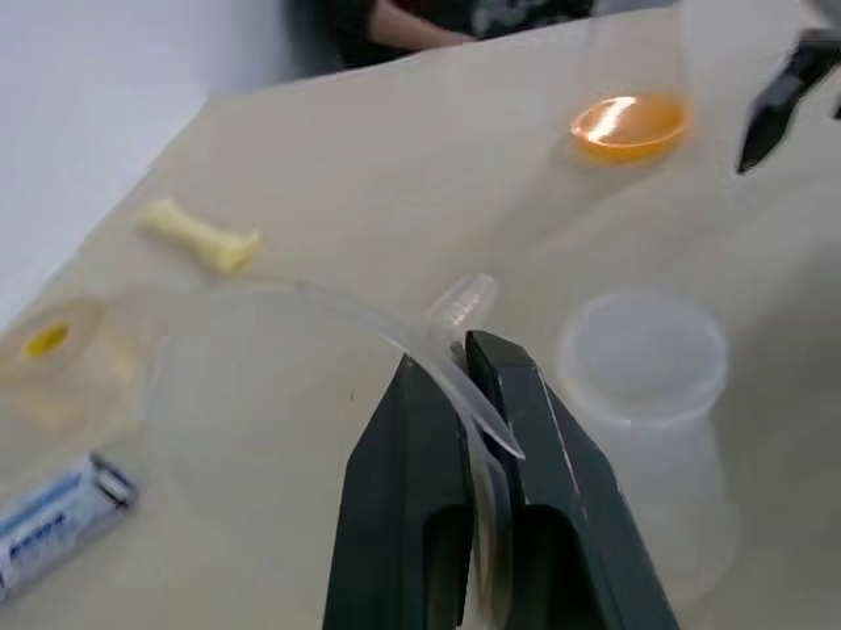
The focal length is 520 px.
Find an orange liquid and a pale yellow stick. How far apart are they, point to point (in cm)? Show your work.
Orange liquid: pixel (611, 141), depth ≈ 43.4 cm
Pale yellow stick: pixel (226, 250), depth ≈ 48.5 cm
Offset in the image plane ≈ 35.3 cm
Depth offset = 48.5 − 43.4 = 5.1 cm
Straight-line distance = √(offset in the image plane² + depth offset²) = √(35.3² + 5.1²) = 35.7 cm
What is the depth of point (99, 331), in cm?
36.1
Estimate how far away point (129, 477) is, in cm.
31.2
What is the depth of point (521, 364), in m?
0.076
